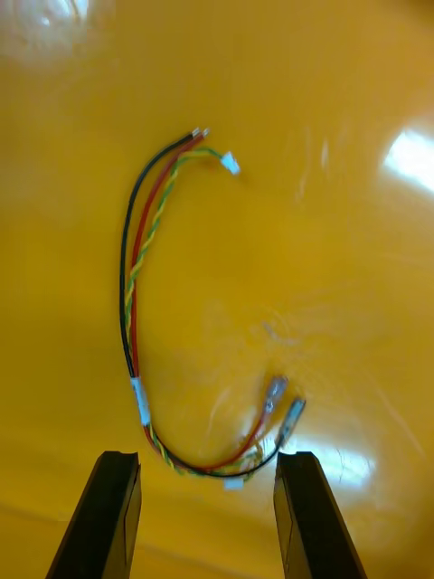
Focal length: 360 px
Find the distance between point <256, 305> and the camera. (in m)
0.141 meters
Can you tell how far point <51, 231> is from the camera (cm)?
13.2 centimeters
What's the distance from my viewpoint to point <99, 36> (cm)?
11.2 centimeters
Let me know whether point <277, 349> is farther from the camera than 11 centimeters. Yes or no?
yes
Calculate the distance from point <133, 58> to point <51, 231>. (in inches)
2.6 inches
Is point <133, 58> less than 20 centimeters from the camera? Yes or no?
yes
